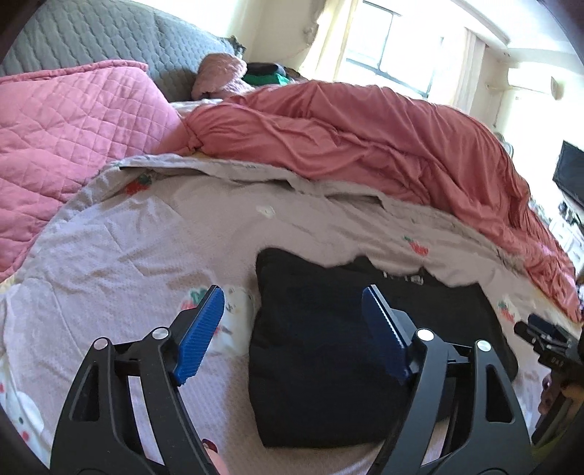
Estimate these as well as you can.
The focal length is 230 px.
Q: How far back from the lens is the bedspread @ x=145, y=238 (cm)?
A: 26.7 cm
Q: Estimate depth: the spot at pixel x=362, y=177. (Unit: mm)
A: 551 mm
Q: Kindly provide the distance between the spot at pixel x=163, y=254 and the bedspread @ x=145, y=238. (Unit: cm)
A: 4.4 cm
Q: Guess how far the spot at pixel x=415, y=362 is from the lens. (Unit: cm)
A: 5.9 cm
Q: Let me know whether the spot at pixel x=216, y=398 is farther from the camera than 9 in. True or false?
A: false
